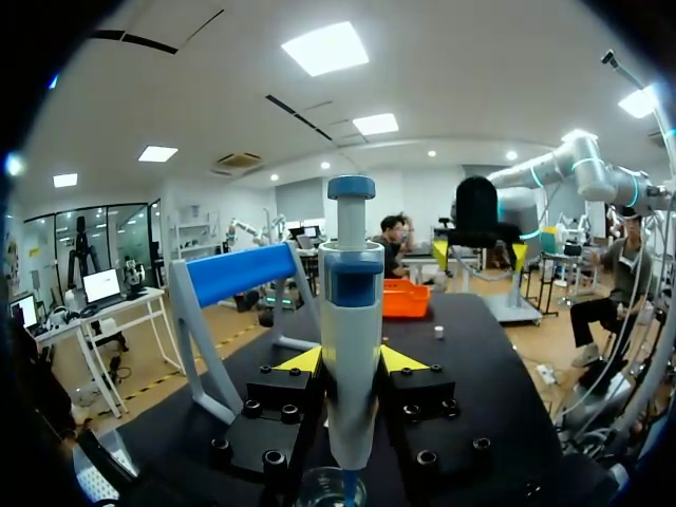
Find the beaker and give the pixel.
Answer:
[330, 491]

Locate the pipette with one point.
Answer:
(351,318)

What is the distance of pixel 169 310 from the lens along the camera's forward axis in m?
2.911

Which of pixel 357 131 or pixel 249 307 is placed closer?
pixel 249 307

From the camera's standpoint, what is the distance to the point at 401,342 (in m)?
0.533

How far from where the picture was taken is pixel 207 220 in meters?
4.333

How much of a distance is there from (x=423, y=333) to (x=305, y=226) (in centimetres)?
581.2

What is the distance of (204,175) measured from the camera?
398.8 centimetres

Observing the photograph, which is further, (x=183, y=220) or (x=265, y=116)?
(x=183, y=220)

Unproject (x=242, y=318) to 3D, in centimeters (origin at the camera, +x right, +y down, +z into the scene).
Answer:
(-143.4, 72.5, 271.6)

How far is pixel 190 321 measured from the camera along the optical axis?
0.751 feet

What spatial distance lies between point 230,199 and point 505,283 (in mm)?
6357

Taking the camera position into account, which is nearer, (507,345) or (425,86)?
(507,345)

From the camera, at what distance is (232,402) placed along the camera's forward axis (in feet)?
0.789

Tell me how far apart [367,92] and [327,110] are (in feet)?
2.021

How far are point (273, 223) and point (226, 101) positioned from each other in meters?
2.181

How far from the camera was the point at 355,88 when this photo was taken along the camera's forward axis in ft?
6.339

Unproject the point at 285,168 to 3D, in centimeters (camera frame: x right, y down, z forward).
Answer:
(-140.6, -212.9, 451.5)

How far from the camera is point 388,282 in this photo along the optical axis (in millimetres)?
825
